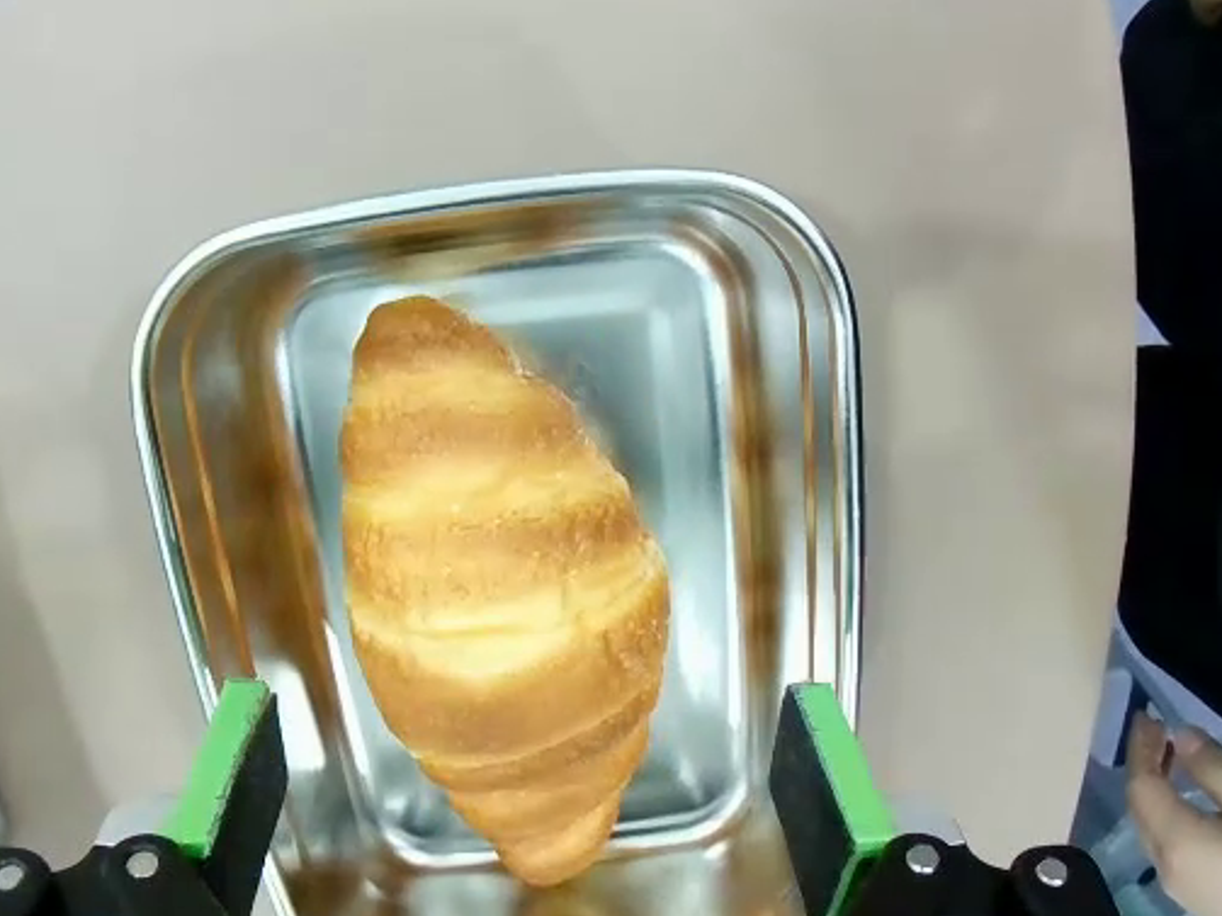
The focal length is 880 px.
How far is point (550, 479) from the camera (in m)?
0.167
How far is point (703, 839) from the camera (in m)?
0.219
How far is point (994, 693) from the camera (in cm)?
22.3
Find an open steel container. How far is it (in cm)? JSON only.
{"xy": [815, 343], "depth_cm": 15.5}
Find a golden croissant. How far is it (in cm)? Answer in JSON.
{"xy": [501, 572], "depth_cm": 16.4}
